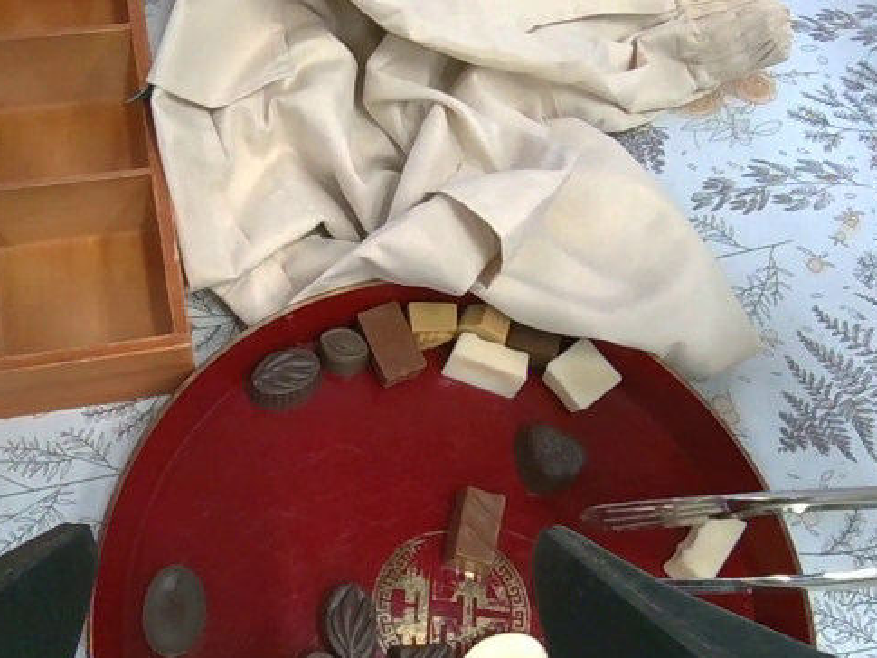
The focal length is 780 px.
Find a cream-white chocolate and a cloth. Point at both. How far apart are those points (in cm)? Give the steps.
Cream-white chocolate: at (579, 378), depth ≈ 36.2 cm
Cloth: at (387, 150), depth ≈ 38.6 cm
Gap across the image ≈ 14.5 cm
Depth gap = 38.6 − 36.2 = 2.4 cm
Distance = √(gap across the image² + depth gap²) = √(14.5² + 2.4²) = 14.7 cm
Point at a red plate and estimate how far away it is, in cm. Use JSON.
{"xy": [292, 503], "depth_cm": 34.3}
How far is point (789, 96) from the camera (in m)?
0.457
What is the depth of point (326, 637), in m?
0.319
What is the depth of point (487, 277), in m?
0.333
